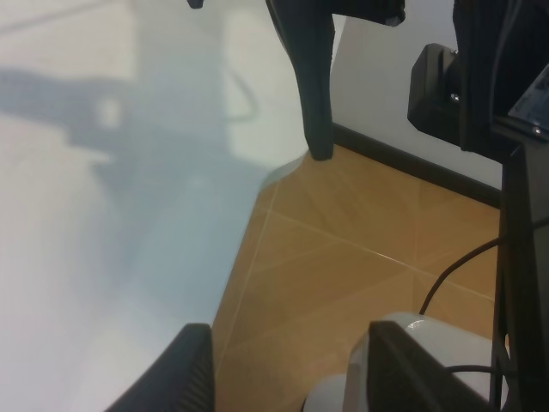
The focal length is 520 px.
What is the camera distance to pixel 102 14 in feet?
1.282

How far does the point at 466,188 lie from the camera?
73.83 inches

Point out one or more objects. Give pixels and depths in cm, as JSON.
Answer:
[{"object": "wooden floor", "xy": [360, 257], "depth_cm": 151.2}]

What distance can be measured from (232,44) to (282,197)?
113.5 centimetres

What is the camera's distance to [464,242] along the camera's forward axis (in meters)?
1.675

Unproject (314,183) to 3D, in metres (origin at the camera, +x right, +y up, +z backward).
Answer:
(0.126, 0.071, -1.621)

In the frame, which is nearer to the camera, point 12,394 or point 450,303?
point 12,394

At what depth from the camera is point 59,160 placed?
12.18 inches

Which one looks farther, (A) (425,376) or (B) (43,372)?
(B) (43,372)

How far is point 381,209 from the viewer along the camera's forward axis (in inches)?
64.83

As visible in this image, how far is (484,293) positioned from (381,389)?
1609mm

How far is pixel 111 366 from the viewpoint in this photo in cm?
25.4

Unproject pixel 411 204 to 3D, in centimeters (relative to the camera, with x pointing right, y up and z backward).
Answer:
(44.2, 0.4, -169.7)

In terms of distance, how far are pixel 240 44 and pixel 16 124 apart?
0.605 feet

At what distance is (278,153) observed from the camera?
36.6cm

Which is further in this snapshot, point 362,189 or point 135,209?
point 362,189

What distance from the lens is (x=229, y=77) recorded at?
0.395 m

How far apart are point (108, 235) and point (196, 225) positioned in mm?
50
